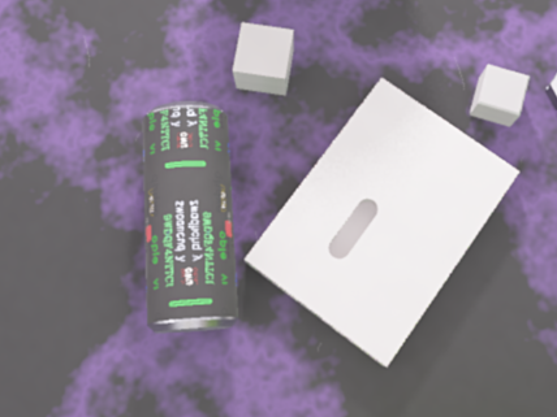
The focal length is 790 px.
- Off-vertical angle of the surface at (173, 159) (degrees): 80
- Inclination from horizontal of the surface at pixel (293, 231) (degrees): 0
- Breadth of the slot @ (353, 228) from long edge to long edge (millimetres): 14
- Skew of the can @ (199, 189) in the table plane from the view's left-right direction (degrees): 86
